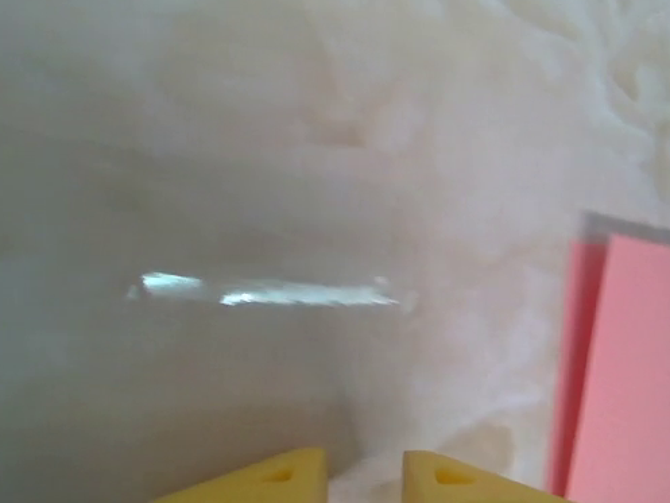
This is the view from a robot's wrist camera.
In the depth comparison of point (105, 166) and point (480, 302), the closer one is point (105, 166).
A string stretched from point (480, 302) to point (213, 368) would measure 0.06 metres.
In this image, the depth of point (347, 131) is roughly 0.09 metres.
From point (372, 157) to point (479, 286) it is 0.04 metres.
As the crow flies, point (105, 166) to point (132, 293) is 0.02 metres.
